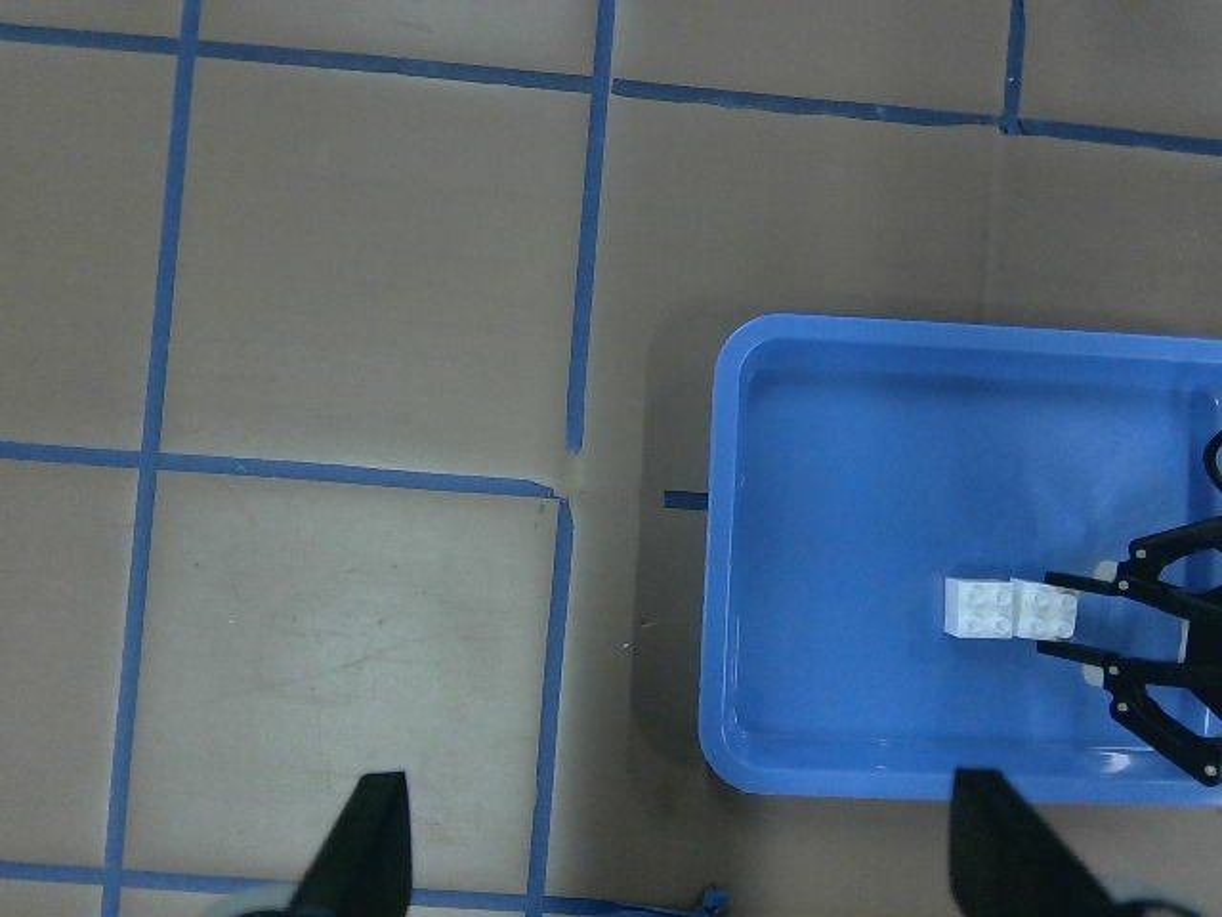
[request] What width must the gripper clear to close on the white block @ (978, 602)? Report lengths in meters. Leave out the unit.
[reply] 0.038
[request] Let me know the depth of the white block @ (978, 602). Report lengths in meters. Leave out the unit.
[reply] 0.507
